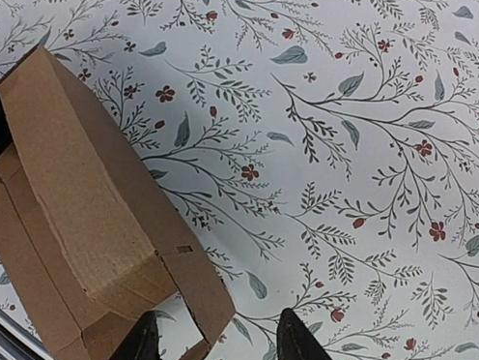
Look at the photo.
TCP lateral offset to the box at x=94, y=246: left: 6.3 cm
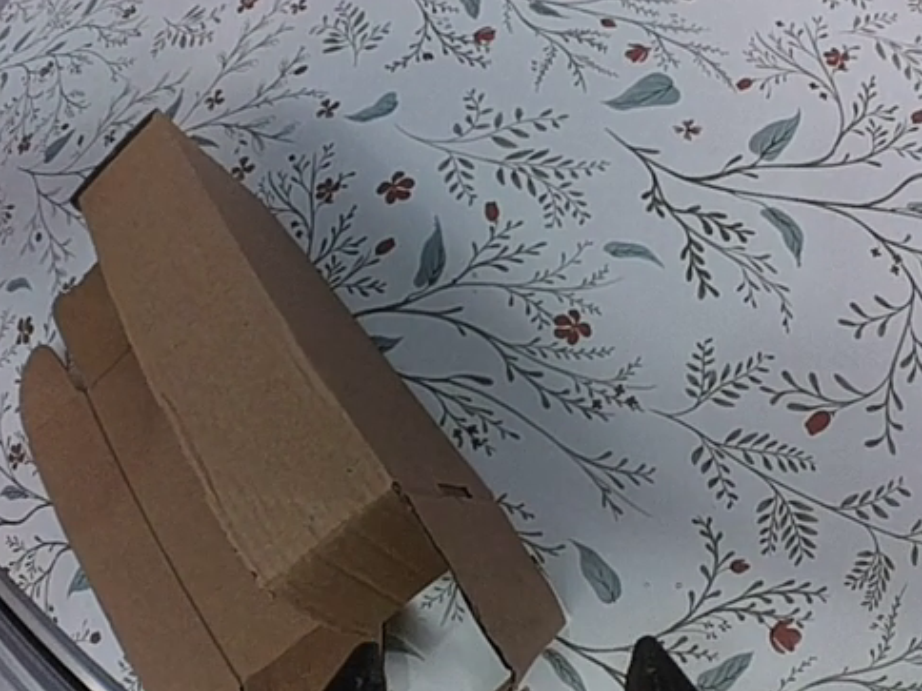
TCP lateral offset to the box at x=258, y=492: left: 6.3 cm
